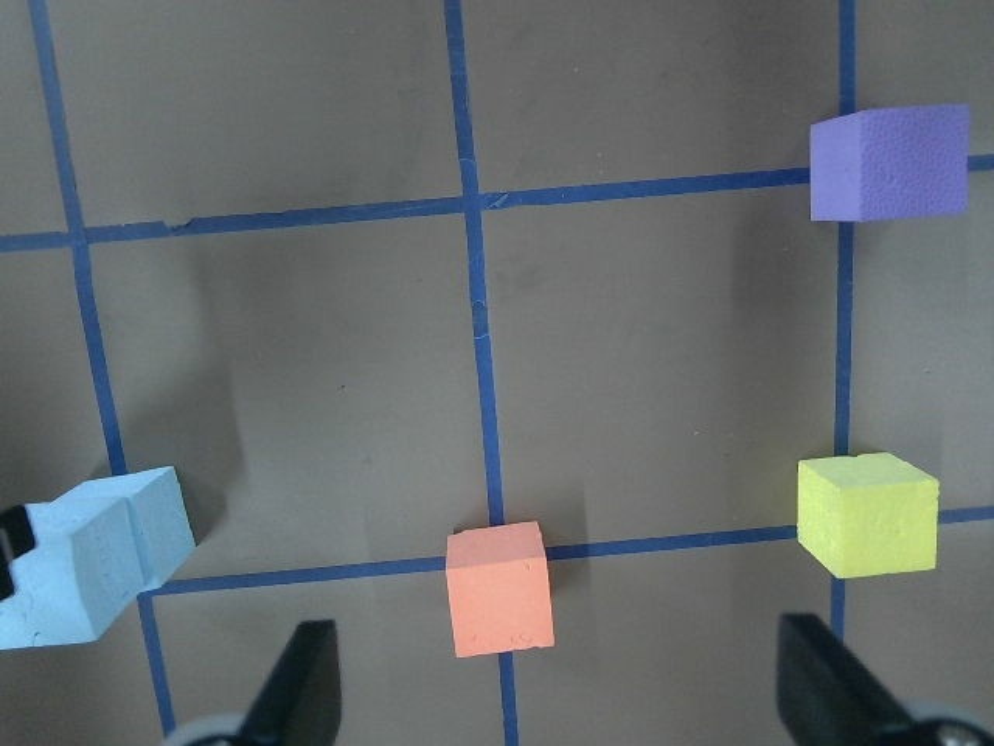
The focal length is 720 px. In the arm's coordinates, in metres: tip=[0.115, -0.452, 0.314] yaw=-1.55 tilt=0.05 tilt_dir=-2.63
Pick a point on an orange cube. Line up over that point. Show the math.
Orange cube: at (494, 566)
Spot straight below the gripper: (509, 396)
Gap right in the picture ≈ -0.013 m
Gap up in the picture ≈ -0.095 m
Picture right, in the arm's axes = (cos(yaw), sin(yaw)) = (cos(-1.55), sin(-1.55)) = (0.021, -1.000)
Picture up, in the arm's axes = (-sin(yaw), cos(yaw)) = (1.000, 0.021)
Move = gap right × picture right + gap up × picture up = -0.013 × (0.021, -1.000) + (-0.095) × (1.000, 0.021) = (-0.095, 0.011) m
Goal = tip + move = (0.115, -0.452) + (-0.095, 0.011) = (0.020, -0.441) m
Distance to move = √((-0.095)² + 0.011²) = 0.096 m
Lined up to begin with (within 0.02 m)? 0.096 ≥ 0.02, so no
